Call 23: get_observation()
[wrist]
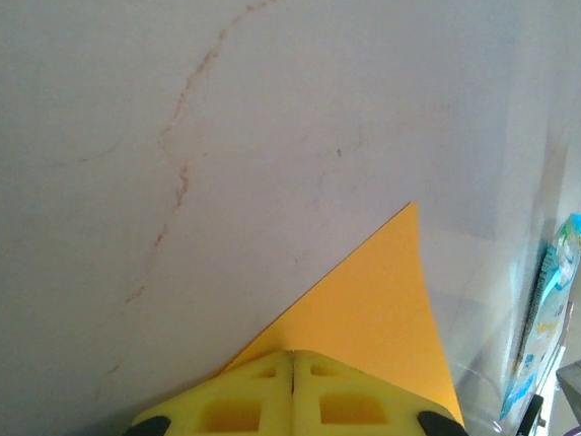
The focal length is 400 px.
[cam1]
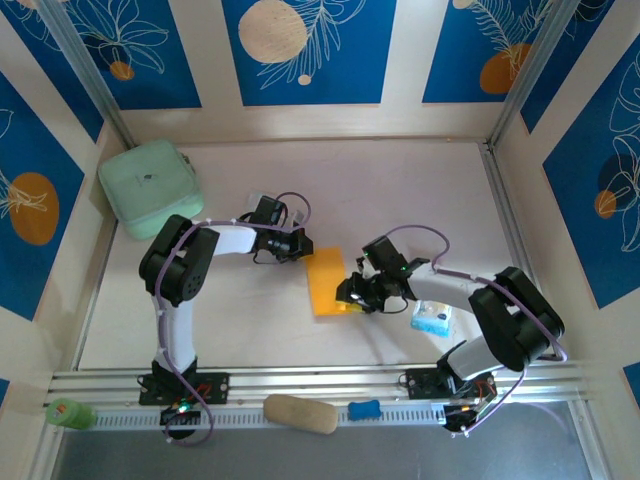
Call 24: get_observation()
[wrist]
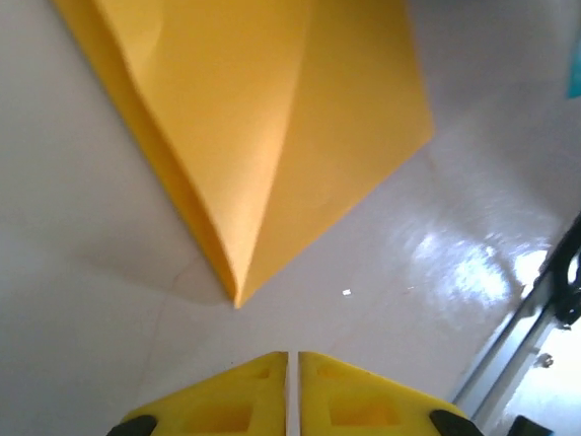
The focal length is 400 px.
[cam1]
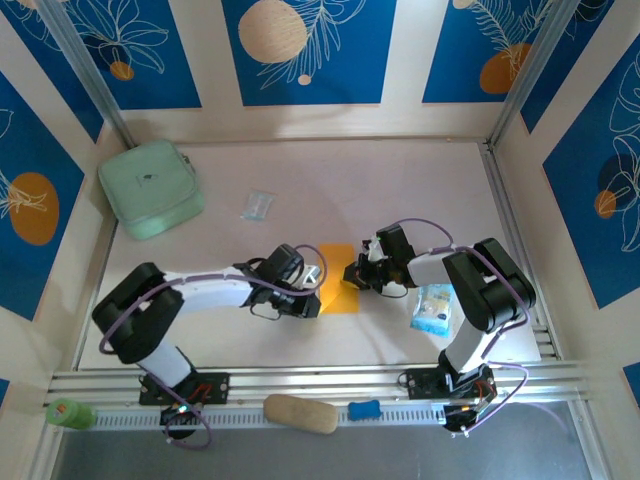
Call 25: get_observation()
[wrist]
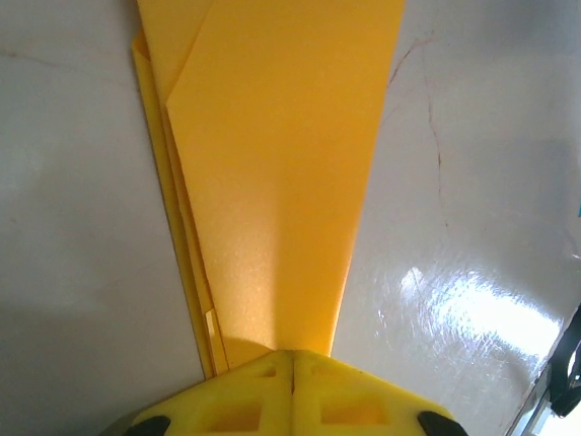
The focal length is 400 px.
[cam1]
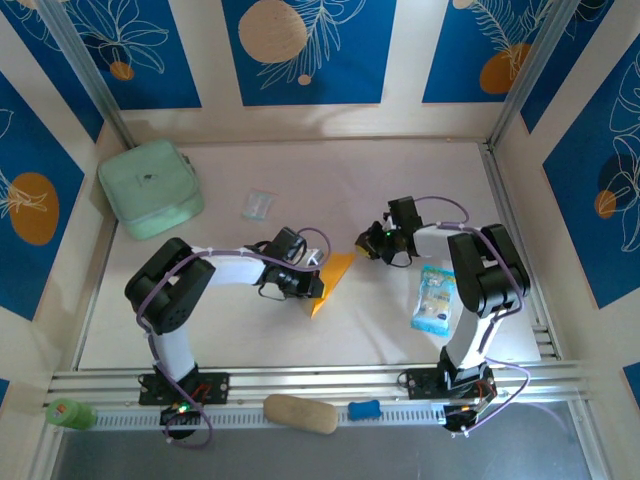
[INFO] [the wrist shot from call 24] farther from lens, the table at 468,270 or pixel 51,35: The table at 468,270
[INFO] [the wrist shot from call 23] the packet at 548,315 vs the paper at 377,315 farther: The packet
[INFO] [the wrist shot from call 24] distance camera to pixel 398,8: 5in
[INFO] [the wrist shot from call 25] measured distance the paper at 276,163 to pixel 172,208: 1in
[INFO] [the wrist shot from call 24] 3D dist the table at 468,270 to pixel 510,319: 3in
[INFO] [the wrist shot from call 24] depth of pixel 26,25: 3in
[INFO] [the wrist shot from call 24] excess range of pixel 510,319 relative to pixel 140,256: 6in
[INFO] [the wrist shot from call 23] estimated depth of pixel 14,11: 2in
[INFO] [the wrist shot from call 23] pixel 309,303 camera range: 4in
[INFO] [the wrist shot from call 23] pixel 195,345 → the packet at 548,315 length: 13in
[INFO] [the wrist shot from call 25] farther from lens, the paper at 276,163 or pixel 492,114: Pixel 492,114
